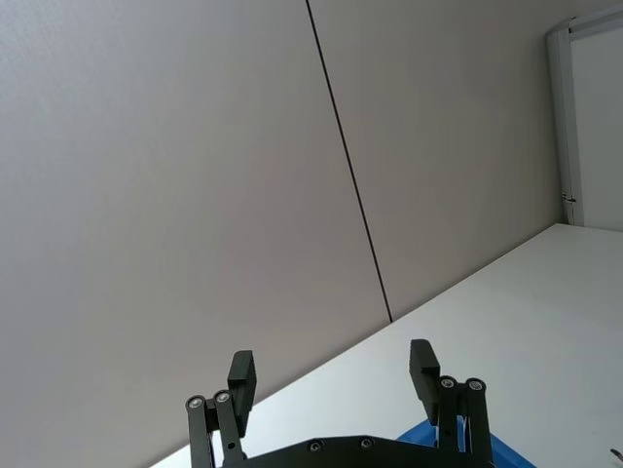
The distance from the camera to pixel (387, 131) is 22 inches.
When pixel (563, 222) and pixel (103, 303) are compared by camera distance, the farther is pixel (563, 222).
Along the camera's viewing axis, pixel (120, 165) is 16 inches out.
The scene depth at pixel (424, 106) is 23 inches.
